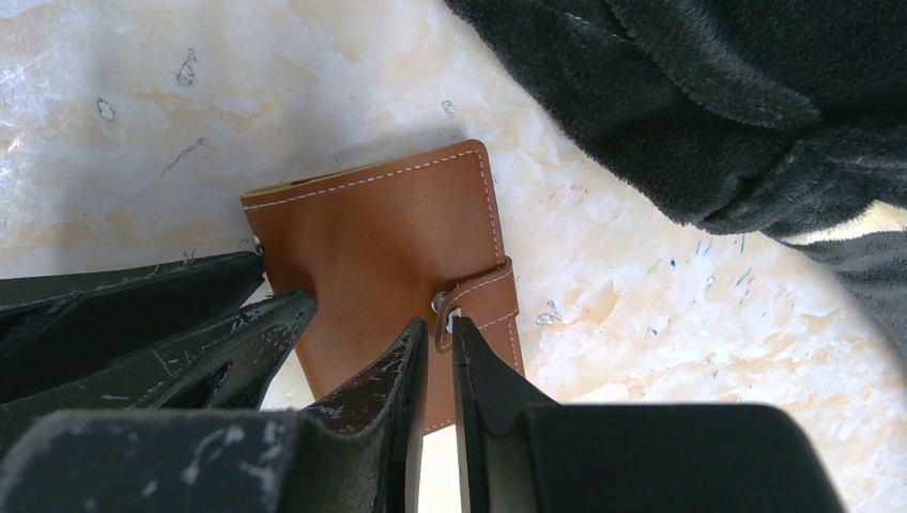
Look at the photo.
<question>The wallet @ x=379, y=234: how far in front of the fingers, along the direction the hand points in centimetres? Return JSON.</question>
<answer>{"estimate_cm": 2.1}</answer>
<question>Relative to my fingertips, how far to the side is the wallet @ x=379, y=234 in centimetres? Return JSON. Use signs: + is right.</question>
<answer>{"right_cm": -2.0}</answer>
